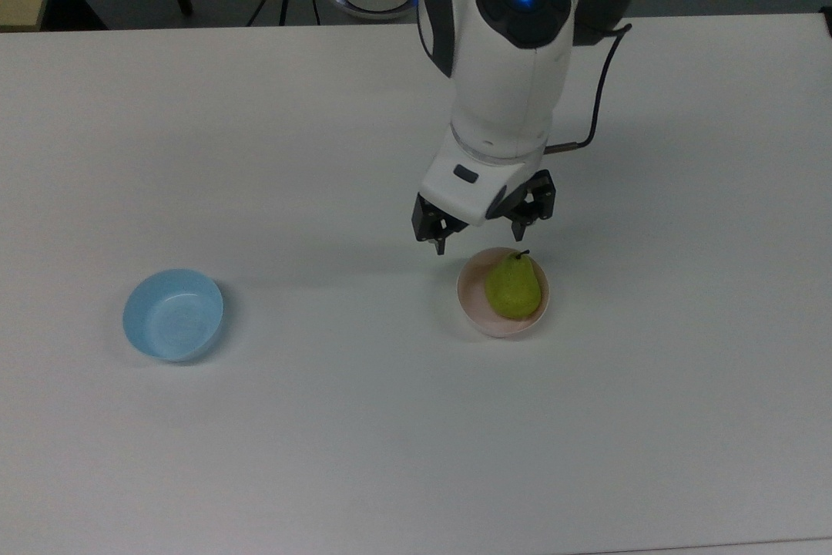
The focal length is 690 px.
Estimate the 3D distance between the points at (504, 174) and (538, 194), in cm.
14.1
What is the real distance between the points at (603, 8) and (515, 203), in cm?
19.0
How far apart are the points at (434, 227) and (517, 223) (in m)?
0.10
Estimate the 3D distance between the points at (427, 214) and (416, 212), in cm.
2.9
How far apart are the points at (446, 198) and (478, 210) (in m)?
0.03
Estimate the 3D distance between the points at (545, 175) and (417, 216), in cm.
13.8
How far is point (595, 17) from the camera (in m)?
0.57
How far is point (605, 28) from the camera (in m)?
0.58
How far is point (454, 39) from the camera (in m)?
0.53
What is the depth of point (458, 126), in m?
0.57
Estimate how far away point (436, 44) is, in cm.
54.9
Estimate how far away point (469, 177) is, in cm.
58.2
